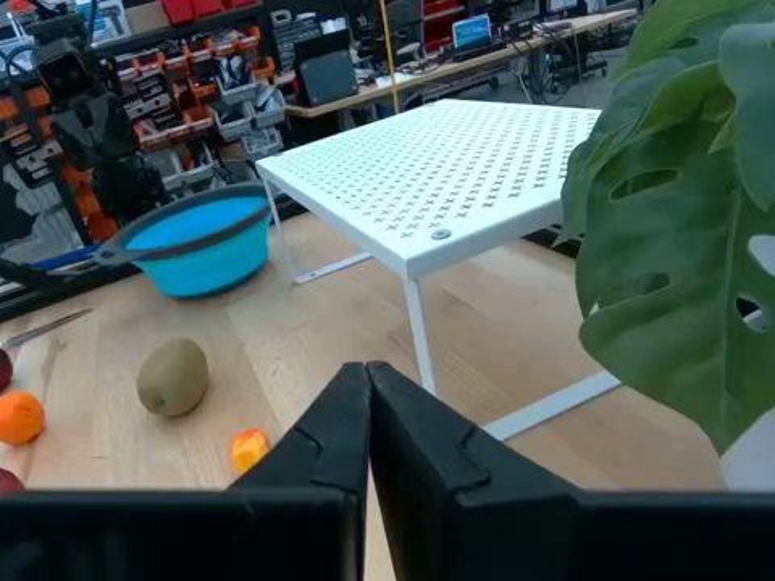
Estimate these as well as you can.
I want to touch the tiny orange fruit at (13, 418). How should I move, in my own frame? Tell me briefly. Roughly 25.2 cm left, 18.6 cm down and 25.9 cm forward.
